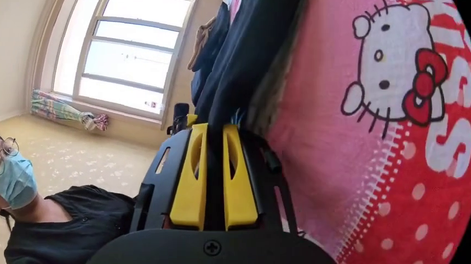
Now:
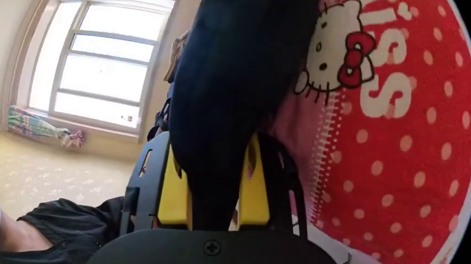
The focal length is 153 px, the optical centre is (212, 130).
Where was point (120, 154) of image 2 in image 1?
[143, 139]
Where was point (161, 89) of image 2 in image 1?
[185, 77]
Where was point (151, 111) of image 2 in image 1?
[174, 99]
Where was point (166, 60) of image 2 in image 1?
[190, 47]
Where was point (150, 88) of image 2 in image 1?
[174, 75]
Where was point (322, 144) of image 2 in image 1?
[371, 189]
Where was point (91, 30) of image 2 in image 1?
[114, 17]
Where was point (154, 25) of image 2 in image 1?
[179, 11]
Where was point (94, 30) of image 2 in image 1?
[118, 17]
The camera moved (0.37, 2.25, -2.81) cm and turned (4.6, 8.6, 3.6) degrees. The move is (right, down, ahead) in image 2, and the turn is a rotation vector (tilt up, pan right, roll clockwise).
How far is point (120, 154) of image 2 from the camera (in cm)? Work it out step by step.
Same point in image 1: (143, 139)
Lens distortion: too large to triangulate
Estimated depth ≈ 181.6 cm
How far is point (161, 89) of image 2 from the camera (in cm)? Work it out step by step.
Same point in image 1: (185, 77)
Lens distortion: small
With the camera's turn undone = (185, 77) rotated by (-4.6, -8.6, -3.6) degrees = (158, 91)
Disparity in x = 158 − 161 = -3 px, too small to triangulate
Estimated depth ≈ 188.2 cm
